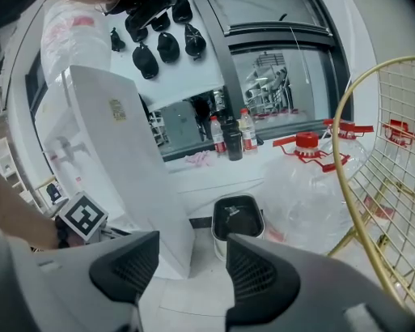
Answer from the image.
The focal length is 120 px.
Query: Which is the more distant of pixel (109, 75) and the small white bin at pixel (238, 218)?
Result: the small white bin at pixel (238, 218)
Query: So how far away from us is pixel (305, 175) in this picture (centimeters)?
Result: 26.1 centimeters
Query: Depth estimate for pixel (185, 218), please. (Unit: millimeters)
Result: 588 millimeters
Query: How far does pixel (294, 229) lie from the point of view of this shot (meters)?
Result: 0.287 meters
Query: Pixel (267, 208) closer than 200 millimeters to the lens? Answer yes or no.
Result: no
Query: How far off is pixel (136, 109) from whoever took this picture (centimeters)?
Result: 36.9 centimeters
